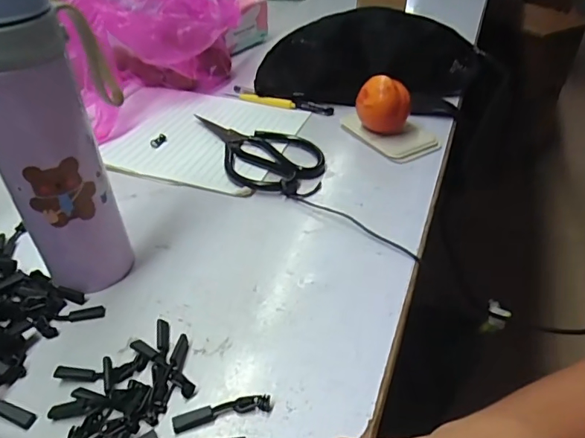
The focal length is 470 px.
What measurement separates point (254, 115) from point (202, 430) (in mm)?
398

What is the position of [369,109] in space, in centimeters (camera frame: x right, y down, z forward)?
(8.0, -11.4, 49.3)

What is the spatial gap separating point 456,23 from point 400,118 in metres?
1.331

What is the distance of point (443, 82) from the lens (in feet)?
1.984

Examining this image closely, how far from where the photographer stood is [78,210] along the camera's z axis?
0.310 meters

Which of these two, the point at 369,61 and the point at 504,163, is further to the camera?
the point at 504,163

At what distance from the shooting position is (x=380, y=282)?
0.359 meters

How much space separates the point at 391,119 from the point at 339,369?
292 millimetres

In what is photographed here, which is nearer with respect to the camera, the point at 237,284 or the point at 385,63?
the point at 237,284

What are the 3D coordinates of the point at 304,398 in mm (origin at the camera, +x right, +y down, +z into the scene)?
(7, 111, 284)

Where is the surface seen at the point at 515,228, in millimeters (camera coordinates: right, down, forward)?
(938, 42, 1988)

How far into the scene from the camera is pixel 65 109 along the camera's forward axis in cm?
29.2

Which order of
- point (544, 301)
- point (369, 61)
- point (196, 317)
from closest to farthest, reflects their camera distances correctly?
point (196, 317) → point (369, 61) → point (544, 301)

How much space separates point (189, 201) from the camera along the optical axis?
0.446 metres

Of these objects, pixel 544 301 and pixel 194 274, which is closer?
pixel 194 274

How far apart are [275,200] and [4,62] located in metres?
0.245

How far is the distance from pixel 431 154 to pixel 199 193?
0.245m

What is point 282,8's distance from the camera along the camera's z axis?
0.967 m

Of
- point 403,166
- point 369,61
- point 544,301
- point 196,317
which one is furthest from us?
point 544,301

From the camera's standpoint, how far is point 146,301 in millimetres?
346

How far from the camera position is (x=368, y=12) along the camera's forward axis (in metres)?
0.587

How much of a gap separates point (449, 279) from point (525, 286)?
286 millimetres

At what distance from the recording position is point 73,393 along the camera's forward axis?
0.281 meters
